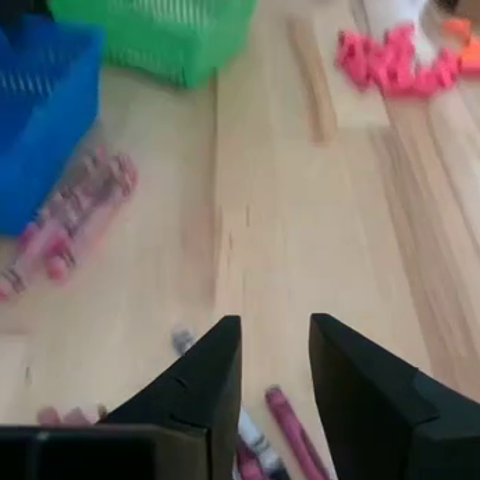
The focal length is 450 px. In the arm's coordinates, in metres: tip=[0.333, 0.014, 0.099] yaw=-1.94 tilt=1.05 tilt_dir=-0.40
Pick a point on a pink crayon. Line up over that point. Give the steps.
Pink crayon: pixel (316, 470)
Where the gripper would land: (248, 455)
Offset right in the picture ≈ 0.029 m
Offset up in the picture ≈ -0.005 m
Picture right, in the arm's axes = (cos(yaw), sin(yaw)) = (cos(-1.94), sin(-1.94)) = (-0.361, -0.933)
Picture up, in the arm's axes = (-sin(yaw), cos(yaw)) = (0.933, -0.361)
Move = offset right * picture right + offset up * picture up = 0.029 * (-0.361, -0.933) + (-0.005) * (0.933, -0.361) = (-0.015, -0.025) m
Target = tip + move = (0.333, 0.014) + (-0.015, -0.025) = (0.318, -0.011) m
Distance to move = sqrt((-0.015)^2 + (-0.025)^2) = 0.029 m
Already lined up (within 0.02 m)? 0.029 >= 0.02, so no
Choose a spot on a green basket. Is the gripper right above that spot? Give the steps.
Green basket: pixel (171, 36)
Where the gripper would land: (248, 455)
Offset right in the picture ≈ -0.056 m
Offset up in the picture ≈ 0.268 m
Picture right, in the arm's axes = (cos(yaw), sin(yaw)) = (cos(-1.94), sin(-1.94)) = (-0.361, -0.933)
Picture up, in the arm's axes = (-sin(yaw), cos(yaw)) = (0.933, -0.361)
Move = offset right * picture right + offset up * picture up = -0.056 * (-0.361, -0.933) + 0.268 * (0.933, -0.361) = (0.270, -0.044) m
Target = tip + move = (0.333, 0.014) + (0.270, -0.044) = (0.603, -0.030) m
Distance to move = sqrt(0.270^2 + (-0.044)^2) = 0.274 m
Lined up (within 0.02 m)? 0.274 >= 0.02, so no
